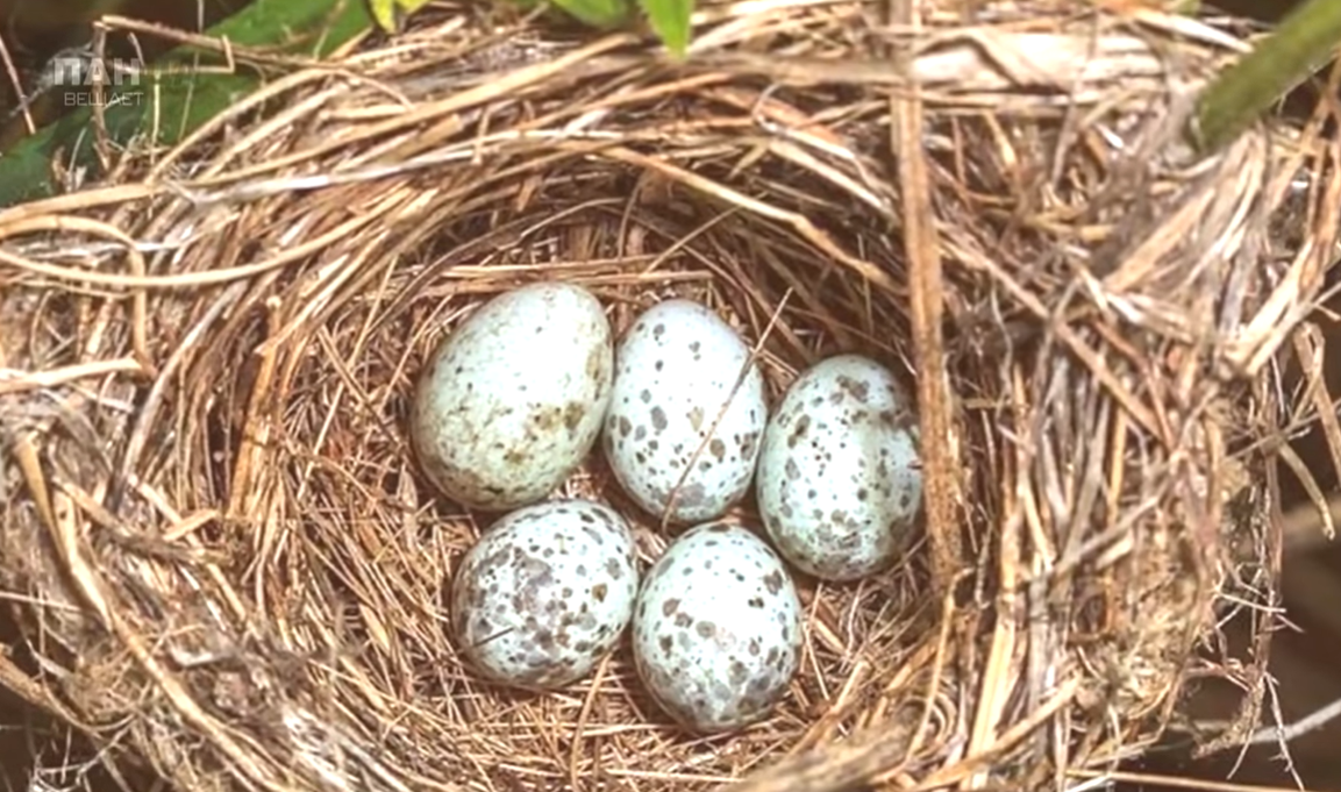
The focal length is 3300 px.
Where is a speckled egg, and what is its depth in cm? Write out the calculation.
Position in the image: (515, 396)
Edge pixels: (448, 494), (585, 291)
Apparent size = sqrt((585 - 448)**2 + (494 - 291)**2) = 245 px
Real size ~ 2.1 cm
Depth = focal length * real size / apparent size = 3300 * 2.1 / 245 = 28.3 cm
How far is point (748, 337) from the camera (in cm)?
30.2
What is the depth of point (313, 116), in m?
0.268
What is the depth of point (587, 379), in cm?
29.0
